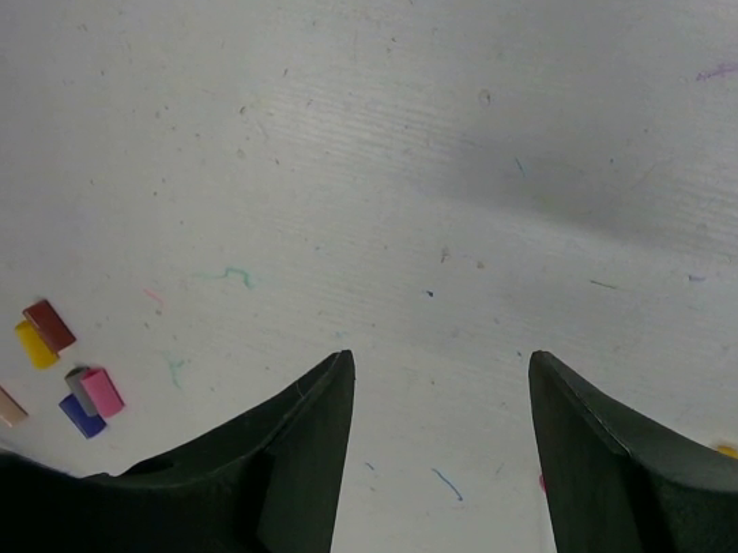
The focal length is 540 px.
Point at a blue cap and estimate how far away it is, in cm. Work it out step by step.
Position in the image: (87, 425)
Edge pixels: (64, 398), (99, 433)
Size in the image = sqrt((99 - 64)^2 + (433 - 398)^2) = 49 px
Real size: about 3.1 cm
Depth = focal length * real size / size in the image = 540 * 3.1 / 49 = 34.2 cm
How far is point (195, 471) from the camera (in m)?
0.073
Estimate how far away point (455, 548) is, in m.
0.303
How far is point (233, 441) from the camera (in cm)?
8.6
